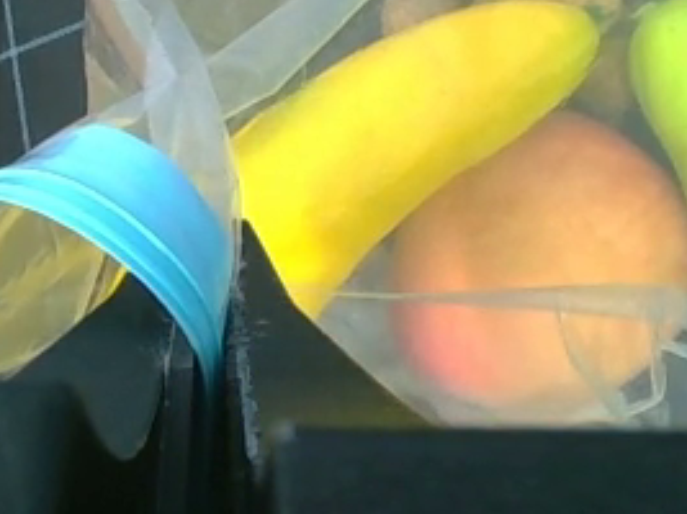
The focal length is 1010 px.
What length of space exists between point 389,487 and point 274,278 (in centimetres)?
8.8

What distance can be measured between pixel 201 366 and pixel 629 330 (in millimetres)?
213

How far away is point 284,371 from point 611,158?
0.709 feet

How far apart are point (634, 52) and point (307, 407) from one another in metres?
0.24

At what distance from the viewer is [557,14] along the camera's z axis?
0.29m

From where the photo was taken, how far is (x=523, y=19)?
28.9cm

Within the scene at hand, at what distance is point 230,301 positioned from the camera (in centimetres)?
11.0

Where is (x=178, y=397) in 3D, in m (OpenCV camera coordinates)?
(-0.014, 0.011, 0.084)

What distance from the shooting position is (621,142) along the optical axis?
0.29 m

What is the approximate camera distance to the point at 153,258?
9.9cm

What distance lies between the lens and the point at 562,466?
0.04 meters

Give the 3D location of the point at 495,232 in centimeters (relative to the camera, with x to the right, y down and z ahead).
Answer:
(4.1, -0.7, 28.4)

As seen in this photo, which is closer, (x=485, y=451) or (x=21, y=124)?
(x=485, y=451)

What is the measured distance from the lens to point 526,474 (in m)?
0.04

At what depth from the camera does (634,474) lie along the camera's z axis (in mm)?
35

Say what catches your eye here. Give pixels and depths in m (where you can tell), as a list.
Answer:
- yellow banana (412, 116)
- teal zipper (145, 219): 0.100 m
